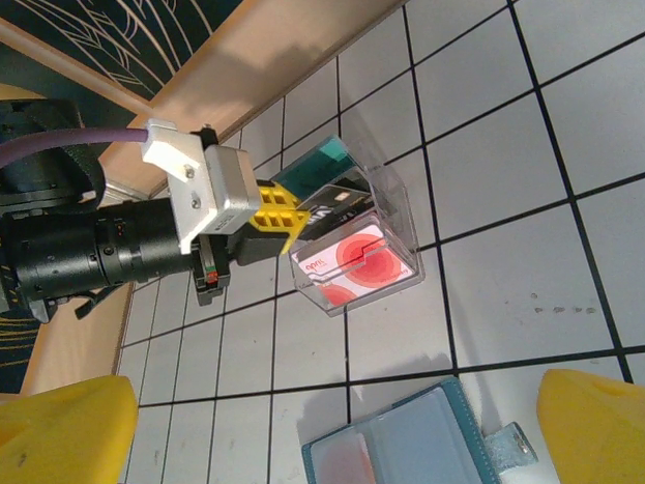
Q: Tell me the distance from the viewpoint to the whitish-pink card located at (344, 471). (Unit: cm) Return JSON.
A: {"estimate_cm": 31.4}
Q: What's the camera's distance to the point at (640, 419) (cm)? Return JSON.
A: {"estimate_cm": 6.6}
Q: depth of the point at (137, 104)
(Unit: cm) Return JSON.
A: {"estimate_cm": 65.3}
Q: Distance of the point at (404, 232) from the lens (cm)? Return JSON.
A: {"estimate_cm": 33.5}
